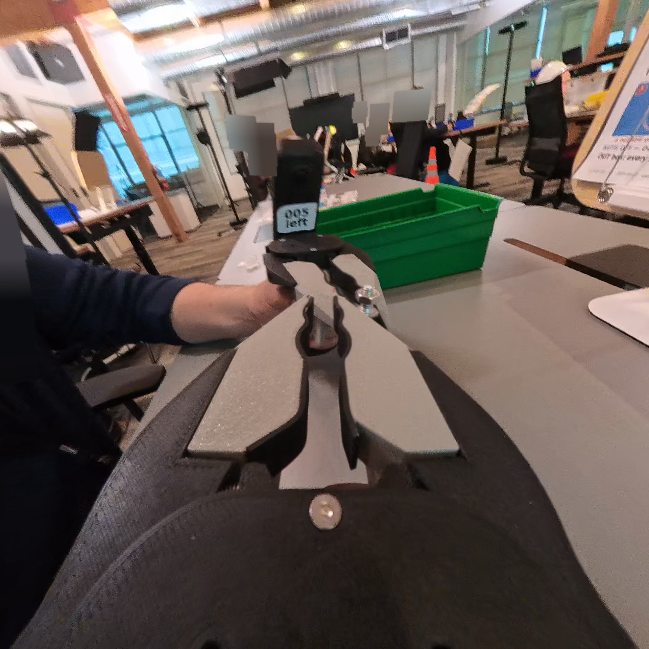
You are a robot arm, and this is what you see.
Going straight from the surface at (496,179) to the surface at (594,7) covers 384.5 cm.
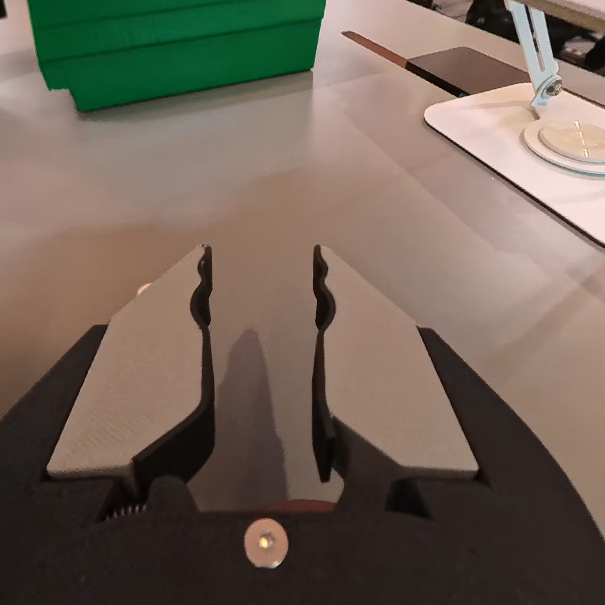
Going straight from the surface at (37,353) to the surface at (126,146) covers 21.2 cm.
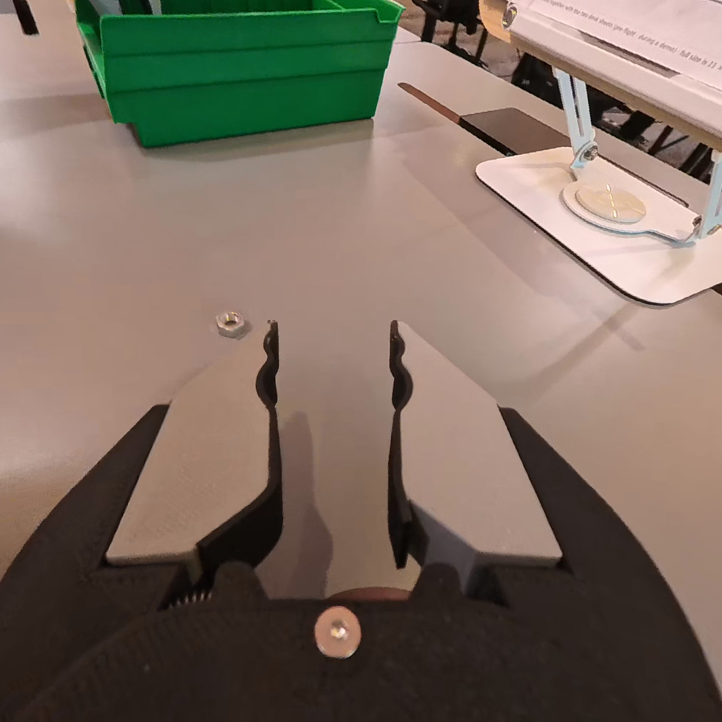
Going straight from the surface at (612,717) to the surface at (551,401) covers 22.2 cm.
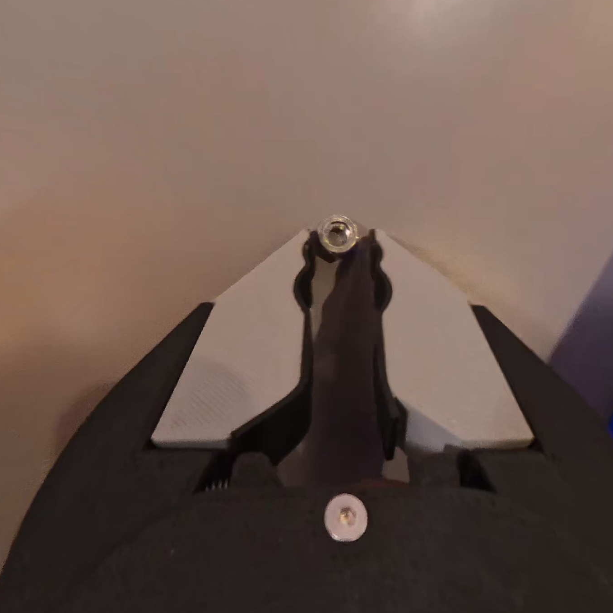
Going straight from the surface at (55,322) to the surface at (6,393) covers 2.9 cm.
